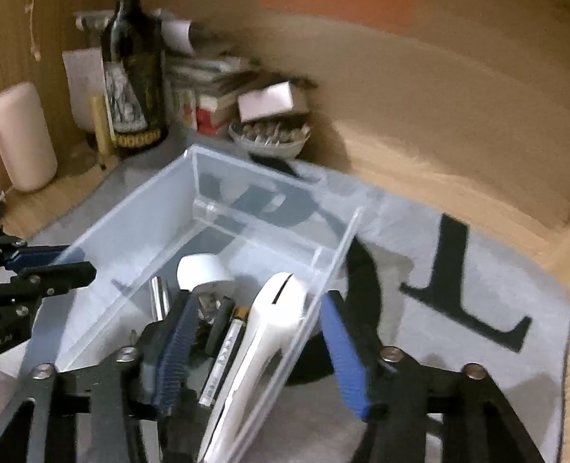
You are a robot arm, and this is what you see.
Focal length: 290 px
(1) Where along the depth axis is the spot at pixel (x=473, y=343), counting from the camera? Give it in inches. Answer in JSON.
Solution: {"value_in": 8.9}
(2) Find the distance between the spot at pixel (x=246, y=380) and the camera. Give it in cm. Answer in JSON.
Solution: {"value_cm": 16.1}
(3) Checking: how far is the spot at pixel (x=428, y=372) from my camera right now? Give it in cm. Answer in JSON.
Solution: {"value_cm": 7.3}
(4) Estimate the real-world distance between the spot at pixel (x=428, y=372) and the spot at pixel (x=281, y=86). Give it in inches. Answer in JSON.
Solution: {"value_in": 13.3}
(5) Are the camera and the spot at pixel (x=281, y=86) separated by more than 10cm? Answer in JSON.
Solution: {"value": true}
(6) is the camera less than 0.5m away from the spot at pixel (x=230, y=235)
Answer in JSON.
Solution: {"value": true}
